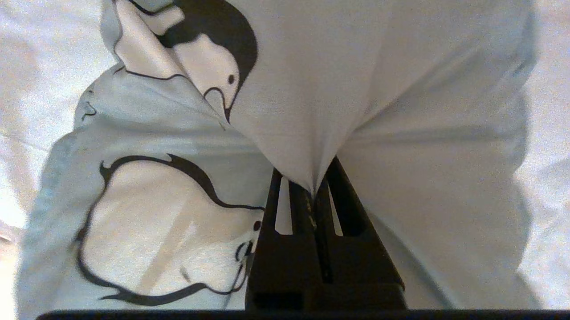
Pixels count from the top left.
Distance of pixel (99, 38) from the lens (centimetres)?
Estimated at 33.9 centimetres.

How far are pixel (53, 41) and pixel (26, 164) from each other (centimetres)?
Estimated: 15.4 centimetres.

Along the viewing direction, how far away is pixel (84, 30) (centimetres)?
Somewhere near 34.0 centimetres.

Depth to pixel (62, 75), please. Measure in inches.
13.5 inches, roughly.

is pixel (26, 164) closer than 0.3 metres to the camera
no

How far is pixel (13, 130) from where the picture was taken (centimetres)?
About 35.1 centimetres.

